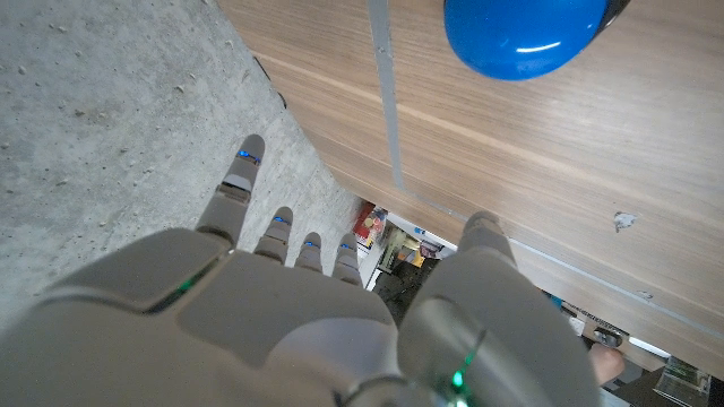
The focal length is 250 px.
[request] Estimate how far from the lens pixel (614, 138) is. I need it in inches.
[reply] 7.4in.
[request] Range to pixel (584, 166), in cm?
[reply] 22.6cm.
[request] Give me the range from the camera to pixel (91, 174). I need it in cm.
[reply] 26.1cm.
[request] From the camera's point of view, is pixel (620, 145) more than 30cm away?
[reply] Nope.
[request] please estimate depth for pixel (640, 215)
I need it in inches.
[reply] 9.6in.
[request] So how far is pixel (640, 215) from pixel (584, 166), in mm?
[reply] 83mm.
